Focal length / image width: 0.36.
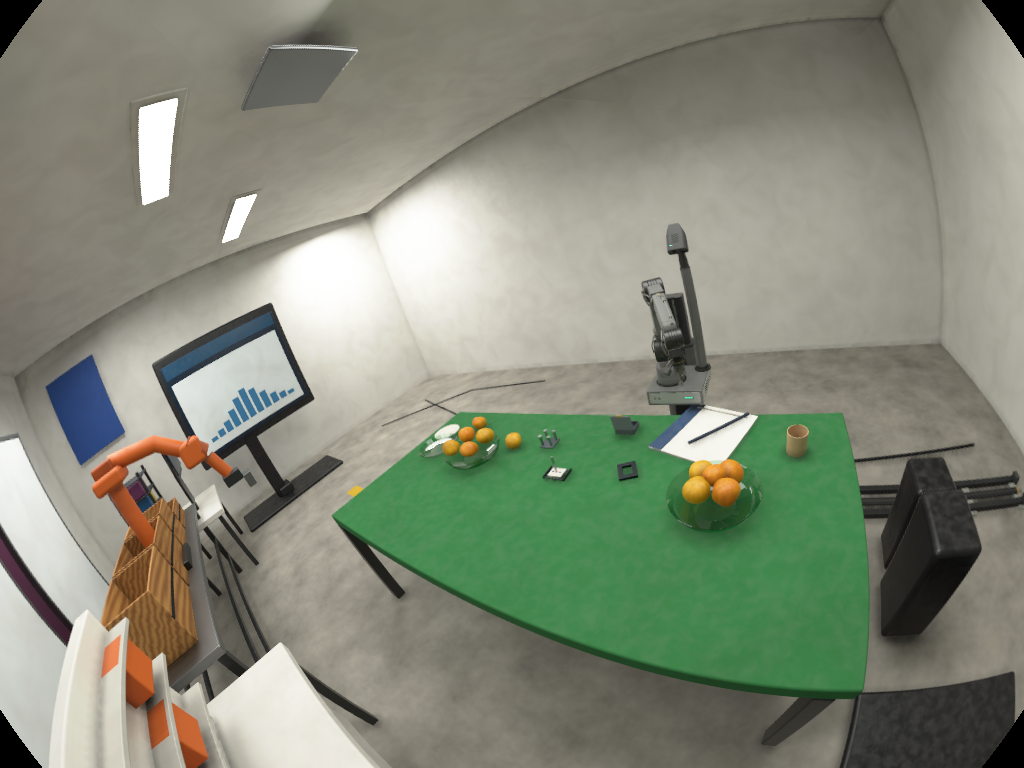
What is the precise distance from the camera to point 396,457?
413.8cm

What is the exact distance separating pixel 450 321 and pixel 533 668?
5310 millimetres

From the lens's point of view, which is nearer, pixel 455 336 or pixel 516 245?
pixel 516 245

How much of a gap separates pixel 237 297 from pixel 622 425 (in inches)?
212.36

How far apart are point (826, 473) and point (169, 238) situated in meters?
5.21

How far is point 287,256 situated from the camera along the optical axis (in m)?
4.79

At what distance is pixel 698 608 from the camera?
77.1 cm

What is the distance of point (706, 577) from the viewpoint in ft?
2.78

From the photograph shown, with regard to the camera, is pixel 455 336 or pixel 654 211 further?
pixel 455 336

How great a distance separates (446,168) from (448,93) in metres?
2.02

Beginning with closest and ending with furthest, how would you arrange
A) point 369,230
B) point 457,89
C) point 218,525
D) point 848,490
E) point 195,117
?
1. point 848,490
2. point 195,117
3. point 457,89
4. point 218,525
5. point 369,230

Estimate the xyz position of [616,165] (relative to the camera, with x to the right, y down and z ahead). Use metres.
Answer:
(1.127, -2.357, 3.350)

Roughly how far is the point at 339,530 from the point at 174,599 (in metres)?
2.10

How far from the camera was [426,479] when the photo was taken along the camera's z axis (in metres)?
1.92

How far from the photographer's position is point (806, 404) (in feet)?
7.68

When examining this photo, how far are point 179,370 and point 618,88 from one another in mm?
5751

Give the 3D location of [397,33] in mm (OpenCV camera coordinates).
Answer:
(-713, -2183, 1448)

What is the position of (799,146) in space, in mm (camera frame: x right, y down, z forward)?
(2705, -2235, 2156)

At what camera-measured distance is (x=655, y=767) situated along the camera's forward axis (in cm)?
75.9

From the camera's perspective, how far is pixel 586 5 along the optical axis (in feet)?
5.07

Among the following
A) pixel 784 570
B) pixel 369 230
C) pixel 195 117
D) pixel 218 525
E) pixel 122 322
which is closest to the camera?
pixel 784 570

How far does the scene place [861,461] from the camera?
1572mm

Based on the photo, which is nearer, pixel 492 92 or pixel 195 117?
pixel 195 117
